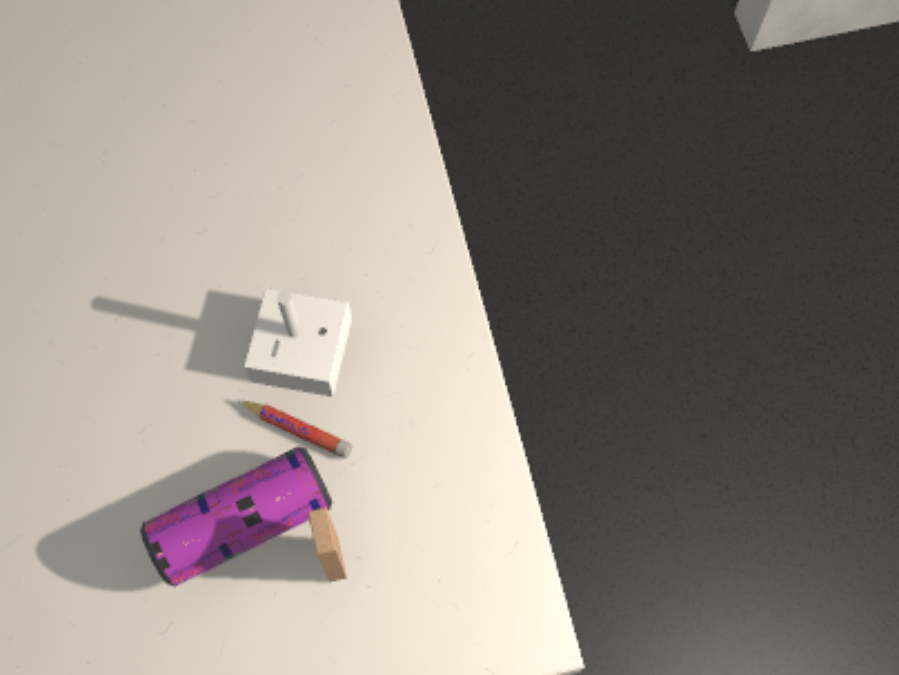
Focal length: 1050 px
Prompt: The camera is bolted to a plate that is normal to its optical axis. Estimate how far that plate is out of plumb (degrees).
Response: Approximately 65 degrees.

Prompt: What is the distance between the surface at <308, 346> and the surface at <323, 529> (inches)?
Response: Approximately 7 inches.

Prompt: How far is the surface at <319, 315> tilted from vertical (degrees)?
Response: Approximately 90 degrees.

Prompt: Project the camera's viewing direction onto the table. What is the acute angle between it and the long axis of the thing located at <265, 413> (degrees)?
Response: Approximately 65 degrees.

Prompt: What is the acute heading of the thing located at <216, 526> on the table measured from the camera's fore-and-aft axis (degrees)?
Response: Approximately 61 degrees.

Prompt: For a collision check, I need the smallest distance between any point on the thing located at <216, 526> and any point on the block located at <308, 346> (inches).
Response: Approximately 2 inches.

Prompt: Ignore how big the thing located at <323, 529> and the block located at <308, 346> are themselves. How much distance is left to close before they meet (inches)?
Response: Approximately 5 inches.

